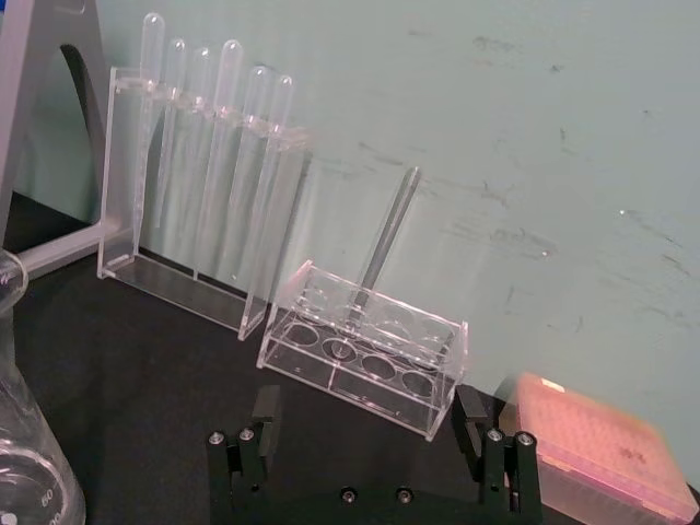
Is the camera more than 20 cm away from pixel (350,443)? yes
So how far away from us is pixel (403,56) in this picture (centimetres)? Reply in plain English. The distance between the lens and pixel (403,56) is 33.5 cm.
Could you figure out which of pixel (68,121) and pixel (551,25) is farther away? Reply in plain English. Of pixel (68,121) and pixel (551,25), the more remote from the camera is pixel (68,121).
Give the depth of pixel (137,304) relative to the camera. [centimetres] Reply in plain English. The depth of pixel (137,304) is 38.1 cm.
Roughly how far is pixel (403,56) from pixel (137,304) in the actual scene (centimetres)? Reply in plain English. The estimated distance from pixel (137,304) to pixel (403,56) is 30.8 cm.
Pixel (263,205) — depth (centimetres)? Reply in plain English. From the lens, pixel (263,205) is about 40.8 cm away.
